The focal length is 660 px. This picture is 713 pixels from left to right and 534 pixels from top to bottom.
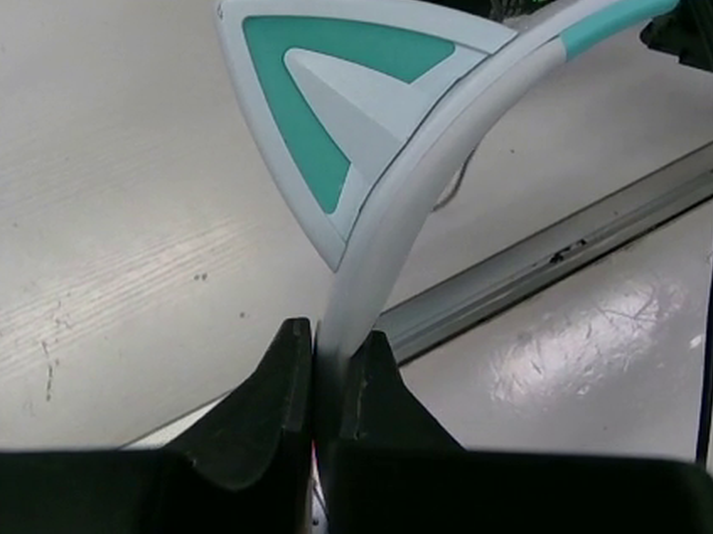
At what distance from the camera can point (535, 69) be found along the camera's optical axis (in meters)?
0.11

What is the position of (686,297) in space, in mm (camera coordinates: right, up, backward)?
(268, -25, -530)

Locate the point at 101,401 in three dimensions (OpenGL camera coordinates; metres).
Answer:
(-0.180, -0.095, -0.469)

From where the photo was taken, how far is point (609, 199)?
53.2 cm

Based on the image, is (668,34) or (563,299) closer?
(668,34)

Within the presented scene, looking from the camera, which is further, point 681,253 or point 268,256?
point 681,253

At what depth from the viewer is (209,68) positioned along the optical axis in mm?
488

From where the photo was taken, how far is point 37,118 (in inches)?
18.46

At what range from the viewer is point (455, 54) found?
4.55 inches

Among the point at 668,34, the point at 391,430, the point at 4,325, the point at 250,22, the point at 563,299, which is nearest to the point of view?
the point at 391,430

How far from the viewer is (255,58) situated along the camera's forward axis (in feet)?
0.39

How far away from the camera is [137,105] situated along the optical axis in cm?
47.9

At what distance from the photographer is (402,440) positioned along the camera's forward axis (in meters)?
0.08

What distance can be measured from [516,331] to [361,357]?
41.4 cm

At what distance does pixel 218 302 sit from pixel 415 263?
150mm

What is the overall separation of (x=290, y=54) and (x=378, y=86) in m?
0.02

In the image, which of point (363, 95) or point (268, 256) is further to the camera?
point (268, 256)

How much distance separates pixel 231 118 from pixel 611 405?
36.6cm

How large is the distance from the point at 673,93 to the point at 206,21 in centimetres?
38.0

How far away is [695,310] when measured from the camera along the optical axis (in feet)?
1.74

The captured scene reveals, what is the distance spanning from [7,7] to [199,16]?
0.438ft

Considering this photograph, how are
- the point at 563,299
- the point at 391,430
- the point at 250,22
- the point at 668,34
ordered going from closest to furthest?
the point at 391,430 → the point at 250,22 → the point at 668,34 → the point at 563,299

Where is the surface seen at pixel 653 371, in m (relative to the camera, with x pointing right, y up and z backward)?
(0.237, -0.084, -0.524)
